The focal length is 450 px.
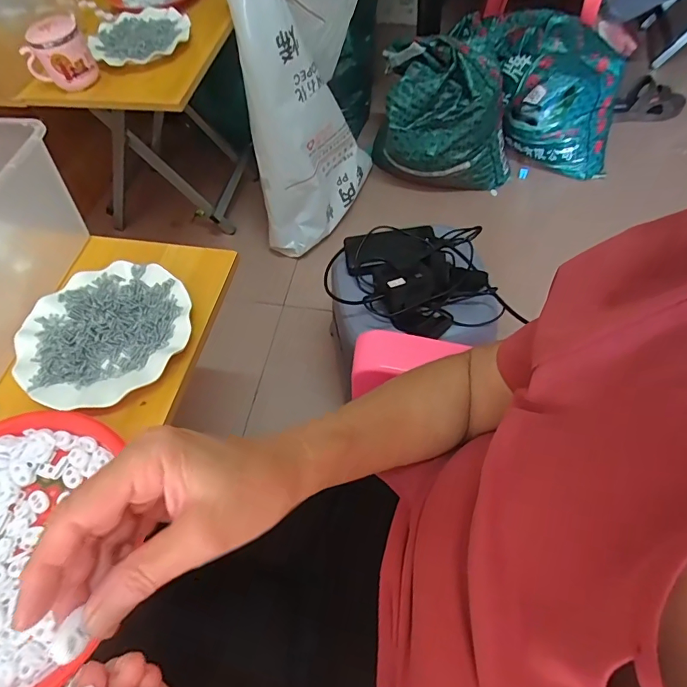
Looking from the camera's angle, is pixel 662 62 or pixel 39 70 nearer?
pixel 39 70

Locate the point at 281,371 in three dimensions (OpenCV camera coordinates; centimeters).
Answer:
(-14.0, 6.3, 100.6)

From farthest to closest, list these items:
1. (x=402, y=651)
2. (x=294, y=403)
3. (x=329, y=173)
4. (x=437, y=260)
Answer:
(x=329, y=173), (x=294, y=403), (x=437, y=260), (x=402, y=651)

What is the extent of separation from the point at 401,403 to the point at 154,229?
114.4cm

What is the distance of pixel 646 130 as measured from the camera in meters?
1.132

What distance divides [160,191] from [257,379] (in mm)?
545

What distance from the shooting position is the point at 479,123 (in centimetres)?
102.0

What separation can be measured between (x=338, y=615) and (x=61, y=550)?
0.256 meters

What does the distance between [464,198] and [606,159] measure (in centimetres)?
34.9

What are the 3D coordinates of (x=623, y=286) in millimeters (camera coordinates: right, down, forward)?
(160, -33, 257)

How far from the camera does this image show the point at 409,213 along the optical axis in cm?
124.8

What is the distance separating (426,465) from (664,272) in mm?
220

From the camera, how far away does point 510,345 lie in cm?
33.6

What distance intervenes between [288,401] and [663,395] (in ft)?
2.640

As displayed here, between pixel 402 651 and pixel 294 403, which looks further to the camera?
pixel 294 403

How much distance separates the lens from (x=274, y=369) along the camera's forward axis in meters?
1.010

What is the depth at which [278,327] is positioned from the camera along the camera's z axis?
1063 millimetres

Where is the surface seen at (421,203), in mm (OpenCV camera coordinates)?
(213, -382, 1221)

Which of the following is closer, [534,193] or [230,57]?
[230,57]

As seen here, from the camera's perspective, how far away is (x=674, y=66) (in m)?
1.185

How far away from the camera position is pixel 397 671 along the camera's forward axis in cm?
30.3

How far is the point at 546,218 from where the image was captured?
47.42 inches

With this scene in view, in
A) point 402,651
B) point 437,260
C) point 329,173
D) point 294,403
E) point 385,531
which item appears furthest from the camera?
point 329,173
